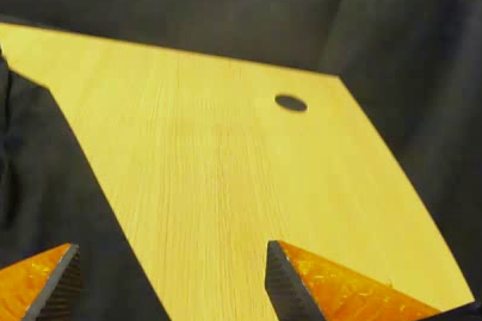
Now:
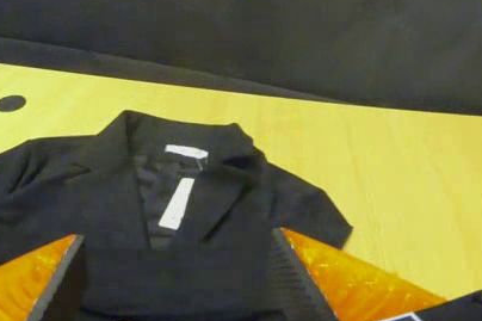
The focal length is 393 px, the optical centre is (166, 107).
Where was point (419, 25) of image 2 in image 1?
out of view
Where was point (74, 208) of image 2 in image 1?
out of view
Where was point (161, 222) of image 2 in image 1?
out of view
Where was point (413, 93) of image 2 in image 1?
[193, 38]
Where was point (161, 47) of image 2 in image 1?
out of view
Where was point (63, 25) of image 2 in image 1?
out of view
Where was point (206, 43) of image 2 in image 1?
out of view
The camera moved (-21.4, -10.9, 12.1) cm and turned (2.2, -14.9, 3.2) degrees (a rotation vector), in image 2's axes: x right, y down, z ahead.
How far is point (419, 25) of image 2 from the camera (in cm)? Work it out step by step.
In image 1: out of view, so can't triangulate
Depth ≈ 57.8 cm
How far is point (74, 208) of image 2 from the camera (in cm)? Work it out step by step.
In image 1: out of view, so can't triangulate
Depth ≈ 39.4 cm
